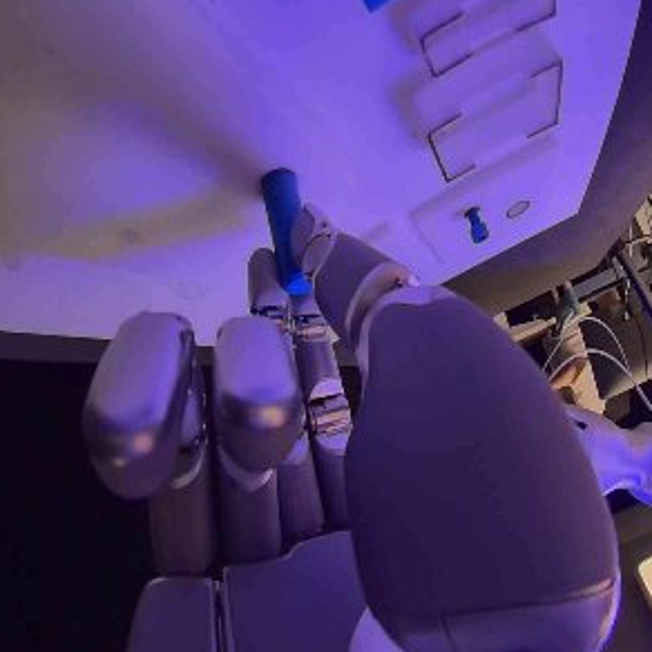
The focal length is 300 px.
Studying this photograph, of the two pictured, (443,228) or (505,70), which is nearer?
(505,70)

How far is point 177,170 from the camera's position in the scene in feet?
0.408

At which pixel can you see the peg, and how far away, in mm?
(284, 222), 121 mm

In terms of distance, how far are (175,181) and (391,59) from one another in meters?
0.104

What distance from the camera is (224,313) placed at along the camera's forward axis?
0.840 ft

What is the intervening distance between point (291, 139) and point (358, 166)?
42 mm

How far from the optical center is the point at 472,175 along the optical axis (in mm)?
170

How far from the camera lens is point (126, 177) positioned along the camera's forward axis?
116mm

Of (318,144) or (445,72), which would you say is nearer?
(445,72)

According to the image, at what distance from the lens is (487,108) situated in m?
0.109

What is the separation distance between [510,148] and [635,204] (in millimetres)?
334

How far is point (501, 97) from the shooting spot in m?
0.104

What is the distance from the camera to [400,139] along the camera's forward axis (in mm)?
142

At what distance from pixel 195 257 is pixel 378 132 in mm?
123

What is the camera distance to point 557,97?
9.8cm

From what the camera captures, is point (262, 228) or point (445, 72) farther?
point (262, 228)

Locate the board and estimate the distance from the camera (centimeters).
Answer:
(161, 110), 9.8 centimeters

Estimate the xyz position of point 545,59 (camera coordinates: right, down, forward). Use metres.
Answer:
(0.086, -0.093, 0.085)

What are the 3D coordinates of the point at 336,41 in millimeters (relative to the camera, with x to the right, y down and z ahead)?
(0, -84, 94)
